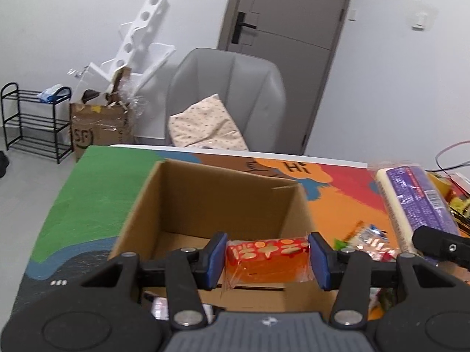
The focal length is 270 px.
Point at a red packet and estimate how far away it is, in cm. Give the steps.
Location: (268, 254)
Edge pixels: (263, 239), (267, 284)
Size in pixels = sqrt((267 - 263)^2 + (284 - 239)^2) = 45 px
Actual size ≈ 2.4 cm
Depth = focal length * actual size / size in pixels = 270 * 2.4 / 45 = 14.4 cm
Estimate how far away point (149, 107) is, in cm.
179.2
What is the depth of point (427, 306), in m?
0.06
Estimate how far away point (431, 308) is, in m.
0.06
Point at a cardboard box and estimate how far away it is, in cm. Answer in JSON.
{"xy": [213, 207], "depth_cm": 30.6}
